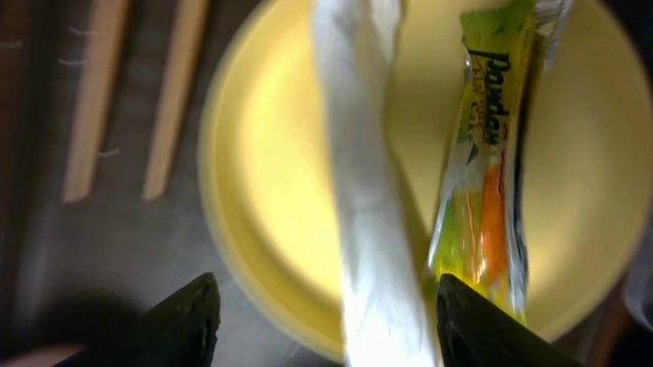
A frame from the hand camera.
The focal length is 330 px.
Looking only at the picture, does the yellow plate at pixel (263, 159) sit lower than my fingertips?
No.
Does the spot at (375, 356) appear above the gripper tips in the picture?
No.
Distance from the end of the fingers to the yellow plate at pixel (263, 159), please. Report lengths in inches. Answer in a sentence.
The gap is 3.4 inches.
